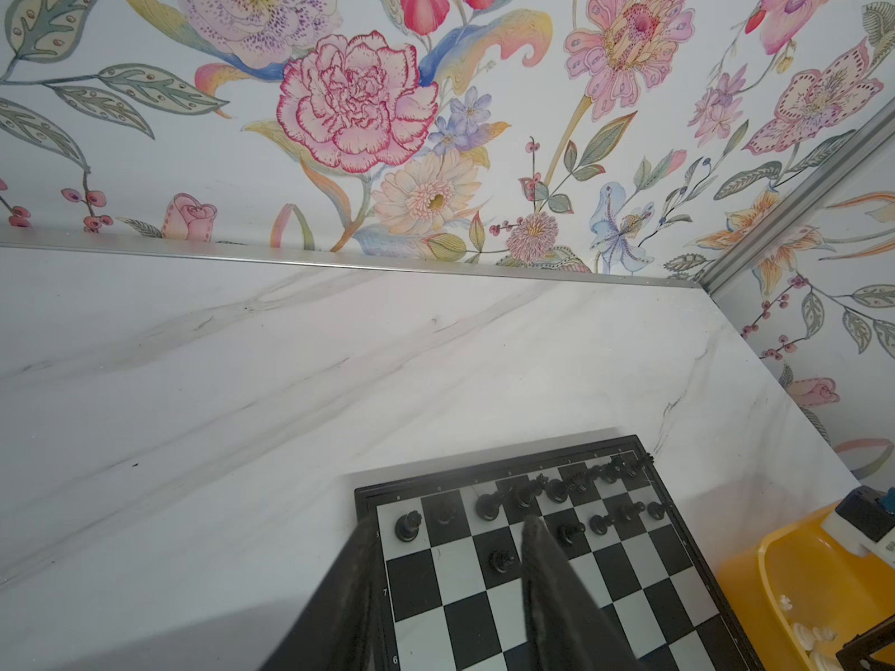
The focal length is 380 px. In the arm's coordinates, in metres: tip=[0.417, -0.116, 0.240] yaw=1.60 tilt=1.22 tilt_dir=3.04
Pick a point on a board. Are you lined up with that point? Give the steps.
Board: pixel (454, 604)
Going straight down, the gripper lands at: (337, 638)
Error right in the image ≈ 0.077 m
Error up in the image ≈ 0.018 m
Image right, in the arm's axes = (cos(yaw), sin(yaw)) = (cos(1.60), sin(1.60)) = (-0.029, 1.000)
Image up, in the arm's axes = (-sin(yaw), cos(yaw)) = (-1.000, -0.029)
Move = error right * image right + error up * image up = 0.077 * (-0.029, 1.000) + 0.018 * (-1.000, -0.029) = (-0.020, 0.076) m
Goal = tip + move = (0.417, -0.116) + (-0.020, 0.076) = (0.397, -0.040) m
Distance to move = sqrt((-0.020)^2 + 0.076^2) = 0.079 m
Lined up (within 0.02 m)? 0.079 >= 0.02, so no
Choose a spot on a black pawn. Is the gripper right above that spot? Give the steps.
Black pawn: pixel (409, 520)
Going straight down, the gripper lands at: (337, 638)
Error right in the image ≈ 0.036 m
Error up in the image ≈ 0.062 m
Image right, in the arm's axes = (cos(yaw), sin(yaw)) = (cos(1.60), sin(1.60)) = (-0.029, 1.000)
Image up, in the arm's axes = (-sin(yaw), cos(yaw)) = (-1.000, -0.029)
Move = error right * image right + error up * image up = 0.036 * (-0.029, 1.000) + 0.062 * (-1.000, -0.029) = (-0.063, 0.034) m
Goal = tip + move = (0.417, -0.116) + (-0.063, 0.034) = (0.354, -0.082) m
Distance to move = sqrt((-0.063)^2 + 0.034^2) = 0.072 m
Lined up (within 0.02 m)? 0.072 >= 0.02, so no
